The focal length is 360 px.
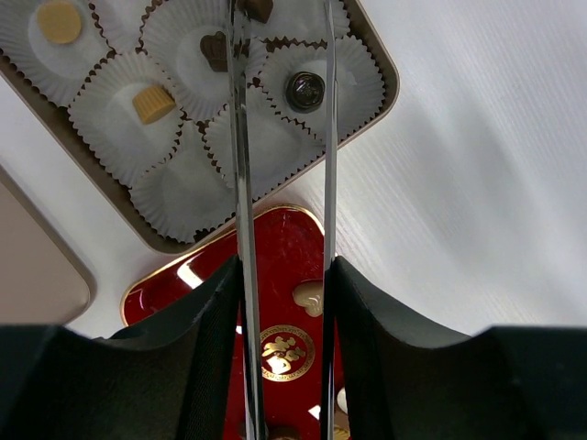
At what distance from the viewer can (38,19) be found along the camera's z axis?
218 millimetres

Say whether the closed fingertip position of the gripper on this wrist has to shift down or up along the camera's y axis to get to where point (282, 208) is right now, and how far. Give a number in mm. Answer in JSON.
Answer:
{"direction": "up", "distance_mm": 28}

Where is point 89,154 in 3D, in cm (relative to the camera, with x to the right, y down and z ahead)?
(-13.0, -4.3, 22.6)

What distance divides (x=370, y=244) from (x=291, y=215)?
69mm

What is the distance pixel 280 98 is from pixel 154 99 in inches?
3.24

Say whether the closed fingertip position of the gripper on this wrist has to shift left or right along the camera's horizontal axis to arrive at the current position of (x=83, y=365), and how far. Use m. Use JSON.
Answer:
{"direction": "left", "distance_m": 0.019}

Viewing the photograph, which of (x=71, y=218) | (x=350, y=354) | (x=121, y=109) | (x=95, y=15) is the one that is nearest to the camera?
(x=350, y=354)

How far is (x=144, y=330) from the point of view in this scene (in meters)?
0.074

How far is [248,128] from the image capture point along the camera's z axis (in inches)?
10.04

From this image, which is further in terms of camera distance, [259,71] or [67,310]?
[67,310]

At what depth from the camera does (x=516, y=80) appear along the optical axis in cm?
26.5

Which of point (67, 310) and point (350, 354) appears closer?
point (350, 354)

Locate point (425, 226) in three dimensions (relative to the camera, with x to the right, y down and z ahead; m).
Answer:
(0.105, 0.004, 0.289)

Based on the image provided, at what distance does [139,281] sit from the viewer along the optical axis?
0.863 feet

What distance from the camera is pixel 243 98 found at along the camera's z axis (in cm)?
23.6

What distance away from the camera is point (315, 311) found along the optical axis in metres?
0.289

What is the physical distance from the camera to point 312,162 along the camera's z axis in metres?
0.222

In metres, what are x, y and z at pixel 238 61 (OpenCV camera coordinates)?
(-0.036, -0.102, 0.229)

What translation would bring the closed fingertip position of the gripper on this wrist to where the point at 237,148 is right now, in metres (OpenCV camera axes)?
(-0.035, -0.067, 0.090)

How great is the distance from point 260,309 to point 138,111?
0.174 meters

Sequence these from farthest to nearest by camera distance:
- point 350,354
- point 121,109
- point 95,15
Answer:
point 121,109
point 95,15
point 350,354

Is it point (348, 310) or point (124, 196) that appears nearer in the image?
point (348, 310)

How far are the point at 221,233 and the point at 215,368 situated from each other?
0.153 meters

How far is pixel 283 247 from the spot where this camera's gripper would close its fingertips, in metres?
0.134

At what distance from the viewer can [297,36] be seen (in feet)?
0.753

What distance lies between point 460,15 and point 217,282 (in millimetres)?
258

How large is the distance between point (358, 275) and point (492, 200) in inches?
8.63
